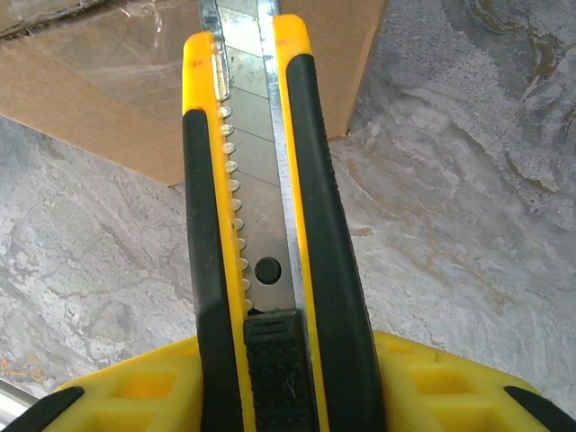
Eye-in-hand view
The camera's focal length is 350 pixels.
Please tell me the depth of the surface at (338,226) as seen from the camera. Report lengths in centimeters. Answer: 6.8
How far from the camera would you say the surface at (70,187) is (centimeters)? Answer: 25.9
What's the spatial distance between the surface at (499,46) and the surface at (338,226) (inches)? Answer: 9.7
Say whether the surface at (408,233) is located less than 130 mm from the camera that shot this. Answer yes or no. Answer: No.
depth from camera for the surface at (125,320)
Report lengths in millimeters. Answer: 248
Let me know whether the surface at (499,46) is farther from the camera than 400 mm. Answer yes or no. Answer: No.
